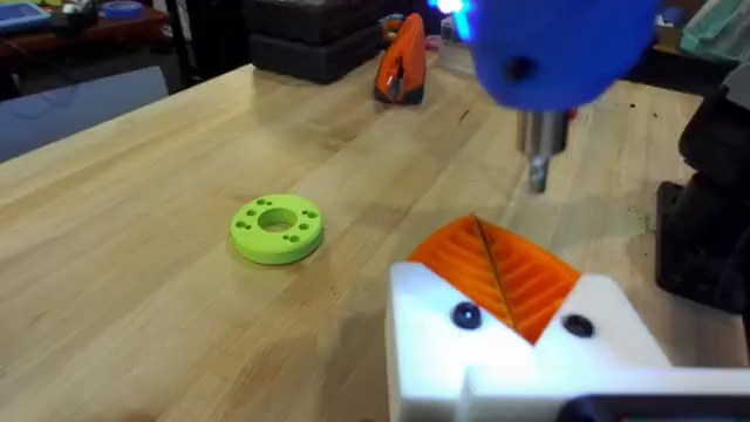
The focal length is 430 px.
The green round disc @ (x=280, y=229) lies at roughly 43.3 cm from the camera.
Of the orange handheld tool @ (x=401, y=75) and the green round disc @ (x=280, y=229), the green round disc is less tall.
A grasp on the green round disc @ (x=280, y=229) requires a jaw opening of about 8.6 cm.
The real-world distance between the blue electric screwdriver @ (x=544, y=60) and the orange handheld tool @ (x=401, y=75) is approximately 60.5 cm.
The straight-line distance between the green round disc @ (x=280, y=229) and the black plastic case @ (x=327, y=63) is 39.5 cm.
